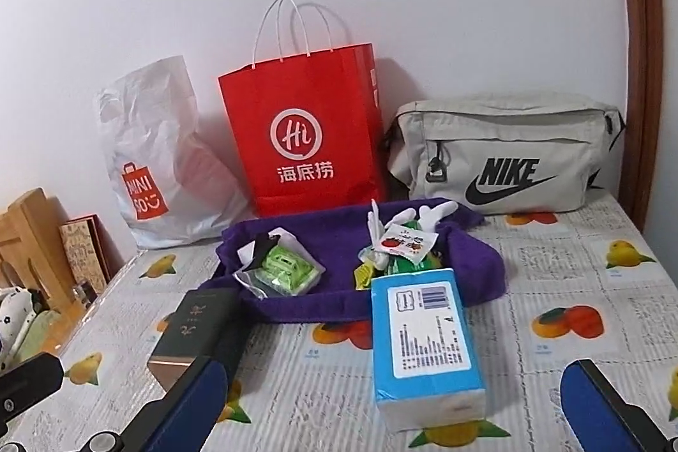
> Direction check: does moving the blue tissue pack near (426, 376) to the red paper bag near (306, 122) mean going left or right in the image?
left
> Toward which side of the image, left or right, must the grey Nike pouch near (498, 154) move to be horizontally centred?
left
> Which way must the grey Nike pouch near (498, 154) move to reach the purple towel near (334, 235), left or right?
left
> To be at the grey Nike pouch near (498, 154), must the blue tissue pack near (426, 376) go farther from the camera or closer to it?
farther
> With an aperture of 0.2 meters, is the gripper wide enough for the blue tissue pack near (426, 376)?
yes
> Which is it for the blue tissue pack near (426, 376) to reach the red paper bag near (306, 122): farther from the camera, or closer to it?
farther
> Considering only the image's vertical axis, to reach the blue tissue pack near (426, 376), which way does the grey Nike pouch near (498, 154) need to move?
down
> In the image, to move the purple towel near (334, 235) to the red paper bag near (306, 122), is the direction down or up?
up
